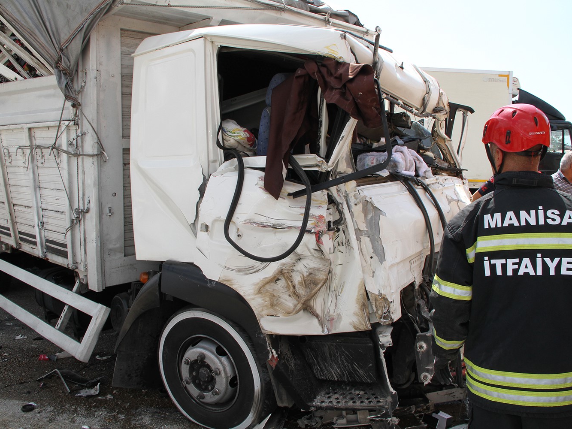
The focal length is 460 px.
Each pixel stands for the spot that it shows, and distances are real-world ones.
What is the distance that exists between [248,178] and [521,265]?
1.37m

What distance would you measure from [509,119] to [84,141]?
2.73m

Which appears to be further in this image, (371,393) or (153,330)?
(153,330)

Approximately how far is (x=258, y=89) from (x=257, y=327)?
199cm

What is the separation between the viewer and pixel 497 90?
988 centimetres

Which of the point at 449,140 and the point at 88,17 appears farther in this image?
the point at 449,140

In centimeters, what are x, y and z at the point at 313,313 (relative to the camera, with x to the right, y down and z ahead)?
(14, 50, 230)

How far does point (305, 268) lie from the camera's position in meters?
2.23

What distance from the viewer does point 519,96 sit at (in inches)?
435

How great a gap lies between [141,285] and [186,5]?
1.99 m

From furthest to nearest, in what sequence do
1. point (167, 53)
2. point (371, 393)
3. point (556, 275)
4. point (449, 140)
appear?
1. point (449, 140)
2. point (167, 53)
3. point (371, 393)
4. point (556, 275)

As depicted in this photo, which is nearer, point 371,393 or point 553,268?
point 553,268

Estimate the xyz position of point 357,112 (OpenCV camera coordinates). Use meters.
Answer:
(0.33, -0.48, 2.13)

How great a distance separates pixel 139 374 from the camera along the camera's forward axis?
3.21 m

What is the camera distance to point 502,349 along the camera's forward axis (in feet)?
5.25

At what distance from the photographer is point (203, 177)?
2645 millimetres

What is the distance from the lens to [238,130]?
2.66 m

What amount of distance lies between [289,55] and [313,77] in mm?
331

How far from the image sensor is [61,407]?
3.29m

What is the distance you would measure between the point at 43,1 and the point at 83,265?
1.85 metres

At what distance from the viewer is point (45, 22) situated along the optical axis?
10.1 ft

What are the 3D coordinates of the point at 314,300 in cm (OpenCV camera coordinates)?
(14, 43, 229)

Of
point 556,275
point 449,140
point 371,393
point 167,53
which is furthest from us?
point 449,140
